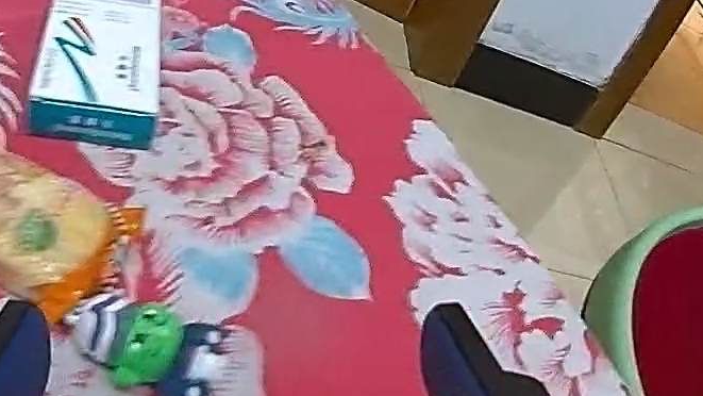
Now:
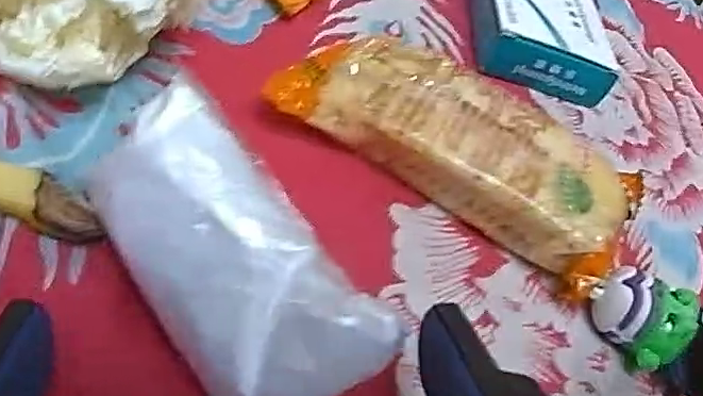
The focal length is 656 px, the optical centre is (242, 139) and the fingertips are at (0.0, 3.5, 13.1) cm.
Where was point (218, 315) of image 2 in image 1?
out of view
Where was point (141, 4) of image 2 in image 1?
out of view
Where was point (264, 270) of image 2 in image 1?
out of view
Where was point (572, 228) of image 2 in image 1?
[27, 264]
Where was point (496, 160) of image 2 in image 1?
out of view
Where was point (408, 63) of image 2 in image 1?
out of view
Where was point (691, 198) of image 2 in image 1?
[258, 220]
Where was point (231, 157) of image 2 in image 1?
out of view
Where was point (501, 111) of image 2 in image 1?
out of view
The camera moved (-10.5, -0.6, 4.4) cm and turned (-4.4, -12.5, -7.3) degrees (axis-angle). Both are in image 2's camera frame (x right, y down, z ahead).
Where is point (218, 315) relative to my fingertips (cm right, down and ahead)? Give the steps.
Same point in image 1: out of view, so can't triangulate
Depth by eye ≈ 11.3 cm
Right of the camera = (x - centre x) × depth / focal length = (218 - 242) × 11.3 / 656 = -0.4 cm
Down from the camera = (y - centre y) × depth / focal length = (315 - 139) × 11.3 / 656 = 3.0 cm
Offset = (right, down, depth) - fingertips = (-0.4, 3.0, 11.3) - (0.0, 3.5, 13.1) = (-0.4, -0.5, -1.8) cm
Between the fingers? yes
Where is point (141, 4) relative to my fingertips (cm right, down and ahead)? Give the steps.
Same point in image 1: out of view, so can't triangulate
Depth by eye ≈ 14.3 cm
Right of the camera = (x - centre x) × depth / focal length = (141 - 242) × 14.3 / 656 = -2.2 cm
Down from the camera = (y - centre y) × depth / focal length = (4 - 139) × 14.3 / 656 = -2.9 cm
Offset = (right, down, depth) - fingertips = (-2.2, -2.9, 14.3) - (0.0, 3.5, 13.1) = (-2.2, -6.4, 1.2) cm
Between the fingers? no
